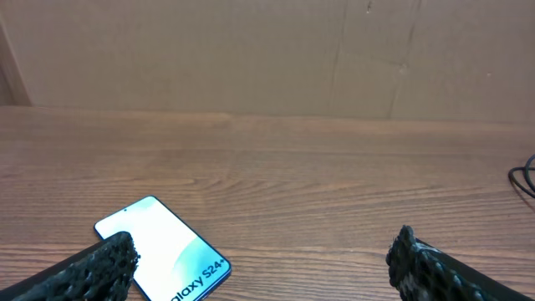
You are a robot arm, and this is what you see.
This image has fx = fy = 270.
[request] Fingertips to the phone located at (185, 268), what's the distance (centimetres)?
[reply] 20.1 centimetres
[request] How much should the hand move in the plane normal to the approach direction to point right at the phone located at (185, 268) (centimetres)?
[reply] left: 8.0 centimetres, down: 14.5 centimetres
